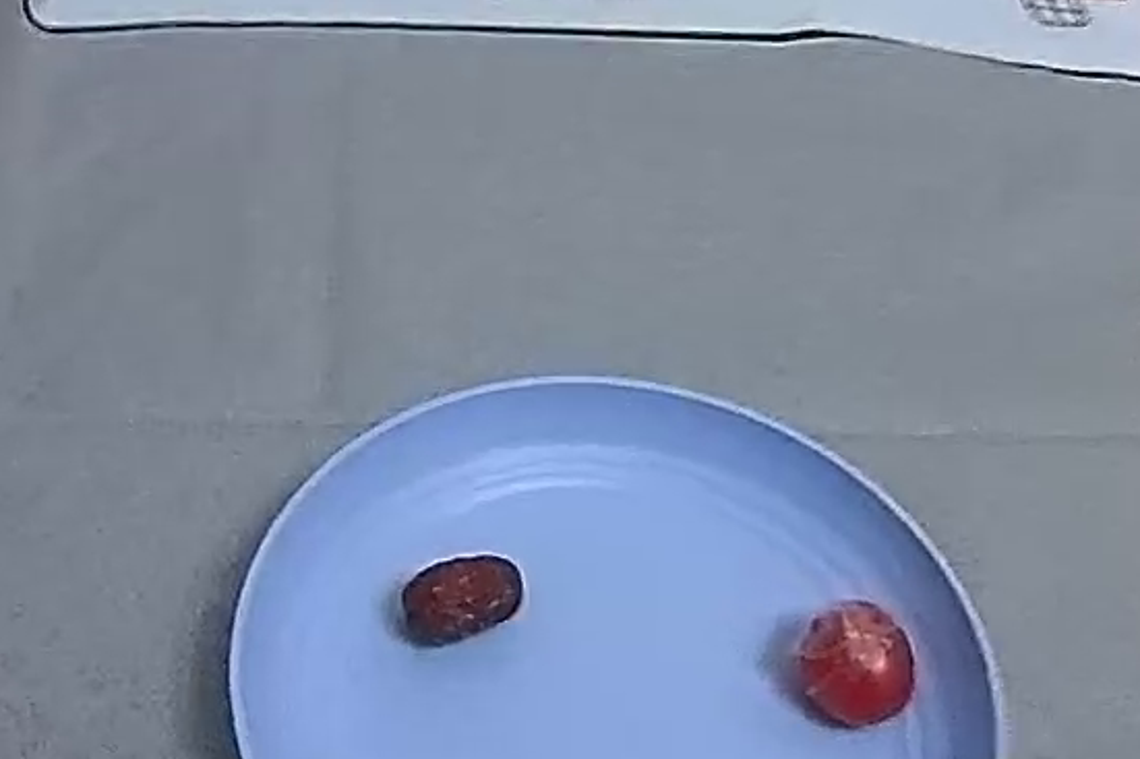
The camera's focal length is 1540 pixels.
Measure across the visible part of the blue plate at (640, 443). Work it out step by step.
Physical size ≈ 20.0 cm
Edges: (228, 648), (999, 685)
Size in the image = √((999 - 228)² + (685 - 648)²) = 772 px
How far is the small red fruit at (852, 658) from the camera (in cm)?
41.6
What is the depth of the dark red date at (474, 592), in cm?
40.5
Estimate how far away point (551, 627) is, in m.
0.412
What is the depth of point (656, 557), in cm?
43.0
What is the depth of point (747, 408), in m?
0.484
